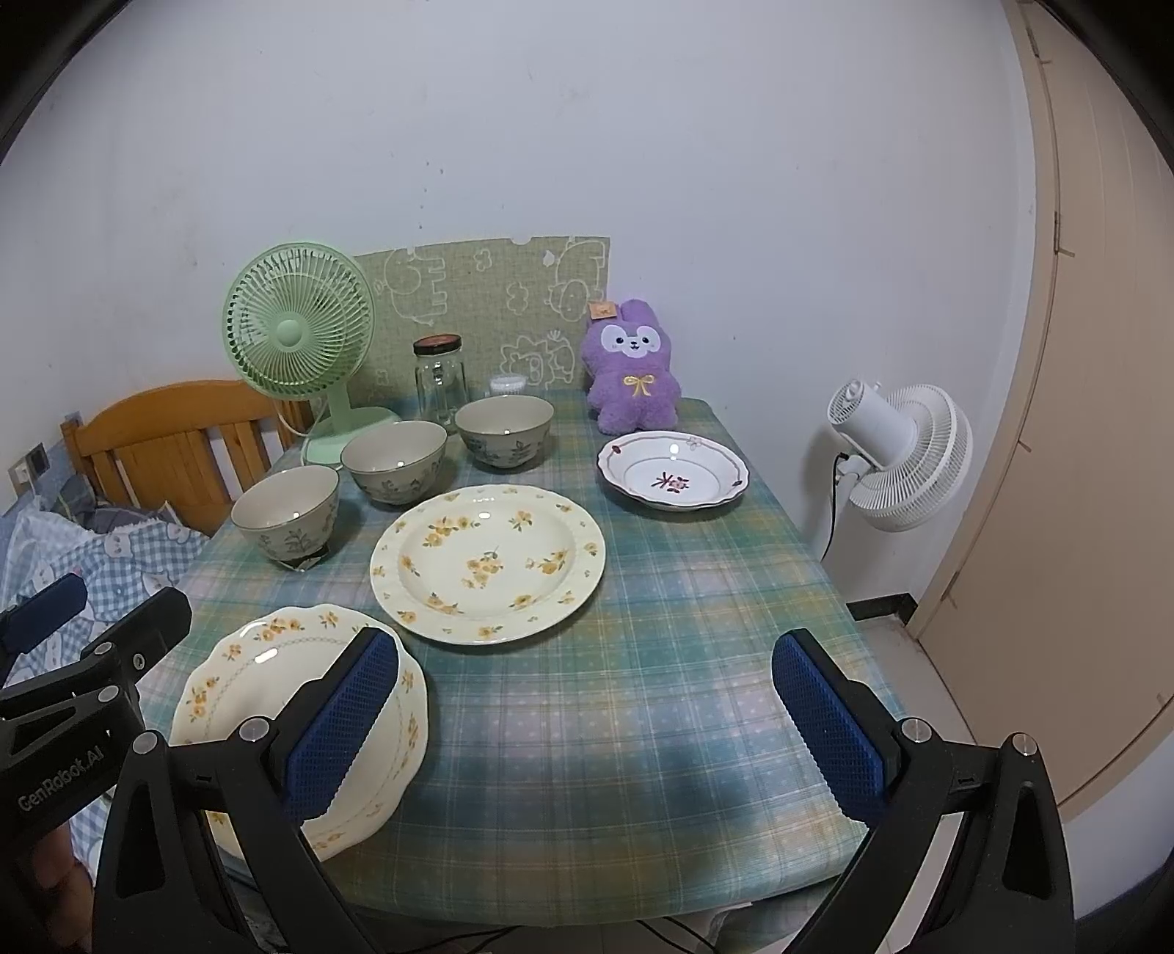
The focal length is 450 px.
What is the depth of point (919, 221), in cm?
58.5
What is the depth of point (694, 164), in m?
0.56
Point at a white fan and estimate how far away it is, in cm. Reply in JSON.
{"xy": [910, 435], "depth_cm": 62.6}
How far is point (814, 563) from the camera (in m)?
0.41
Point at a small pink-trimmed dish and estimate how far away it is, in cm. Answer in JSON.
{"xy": [662, 468], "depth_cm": 55.9}
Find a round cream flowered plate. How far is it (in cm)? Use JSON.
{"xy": [499, 561], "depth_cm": 41.3}
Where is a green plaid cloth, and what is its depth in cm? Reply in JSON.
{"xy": [617, 763], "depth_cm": 25.7}
